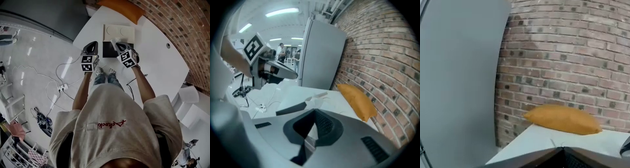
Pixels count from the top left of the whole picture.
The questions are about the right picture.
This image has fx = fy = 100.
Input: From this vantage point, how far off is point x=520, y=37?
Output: 0.720 meters.
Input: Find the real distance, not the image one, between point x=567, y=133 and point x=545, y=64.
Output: 0.432 meters.
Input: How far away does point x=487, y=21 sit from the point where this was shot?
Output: 0.558 meters.
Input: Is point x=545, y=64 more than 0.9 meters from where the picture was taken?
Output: Nope.
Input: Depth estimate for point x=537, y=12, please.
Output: 0.670 meters.
